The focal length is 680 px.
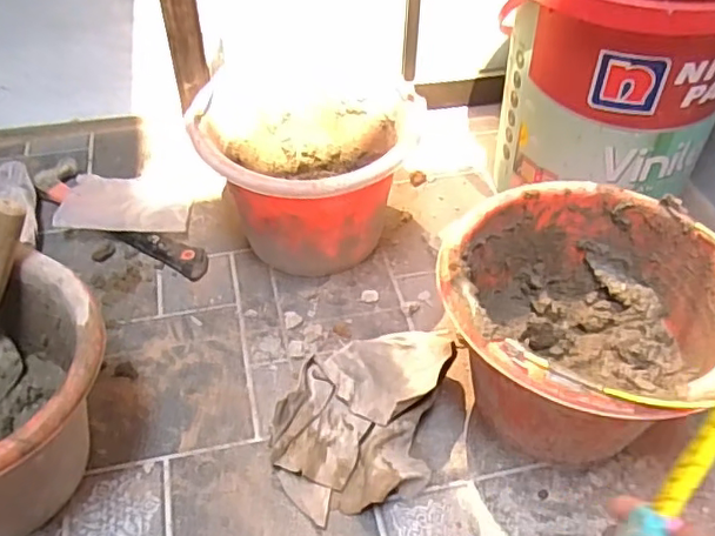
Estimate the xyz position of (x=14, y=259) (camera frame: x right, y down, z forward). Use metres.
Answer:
(-0.323, -0.008, 0.645)

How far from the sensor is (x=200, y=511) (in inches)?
26.25

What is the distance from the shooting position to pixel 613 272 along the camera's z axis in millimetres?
753

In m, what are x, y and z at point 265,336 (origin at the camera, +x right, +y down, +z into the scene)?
(-0.113, 0.085, 0.830)

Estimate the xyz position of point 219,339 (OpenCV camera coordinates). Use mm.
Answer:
(-169, 88, 832)

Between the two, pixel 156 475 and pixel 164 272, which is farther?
pixel 164 272

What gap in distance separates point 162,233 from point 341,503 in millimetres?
465

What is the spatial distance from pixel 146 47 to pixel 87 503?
948 mm

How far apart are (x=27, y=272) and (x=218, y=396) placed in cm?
24.2

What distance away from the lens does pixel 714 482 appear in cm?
68.4

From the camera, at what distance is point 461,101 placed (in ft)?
3.914

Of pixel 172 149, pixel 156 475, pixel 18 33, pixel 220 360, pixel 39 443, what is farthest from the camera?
pixel 18 33

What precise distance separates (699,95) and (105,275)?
2.534 ft

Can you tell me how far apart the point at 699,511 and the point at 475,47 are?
0.789m

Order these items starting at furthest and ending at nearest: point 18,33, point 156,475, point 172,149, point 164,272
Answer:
point 18,33, point 172,149, point 164,272, point 156,475

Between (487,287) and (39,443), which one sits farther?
(487,287)

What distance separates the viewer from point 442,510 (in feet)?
2.192

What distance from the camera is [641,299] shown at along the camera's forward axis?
732 millimetres

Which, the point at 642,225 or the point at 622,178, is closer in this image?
the point at 642,225

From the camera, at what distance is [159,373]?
791 millimetres

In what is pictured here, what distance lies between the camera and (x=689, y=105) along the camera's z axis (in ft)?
2.629

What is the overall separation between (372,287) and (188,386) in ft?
0.864

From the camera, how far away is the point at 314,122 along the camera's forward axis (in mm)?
988
